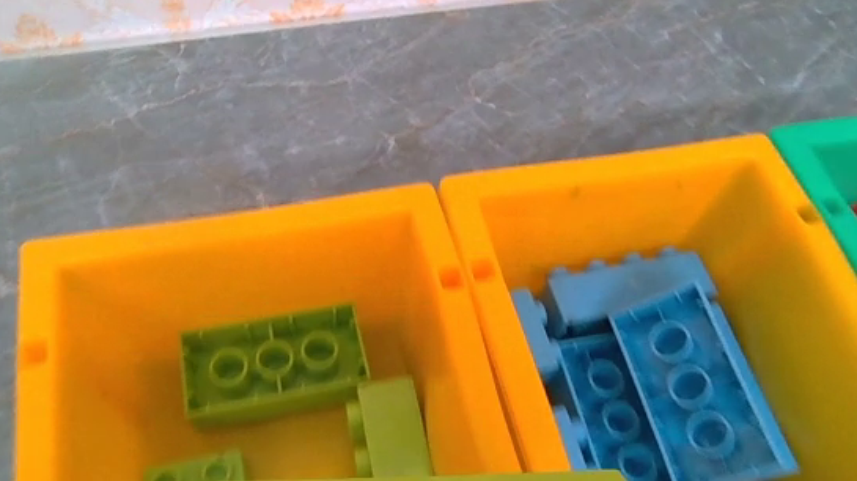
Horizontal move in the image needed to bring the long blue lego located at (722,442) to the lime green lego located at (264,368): left.
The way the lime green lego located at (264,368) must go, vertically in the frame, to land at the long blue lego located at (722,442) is down.
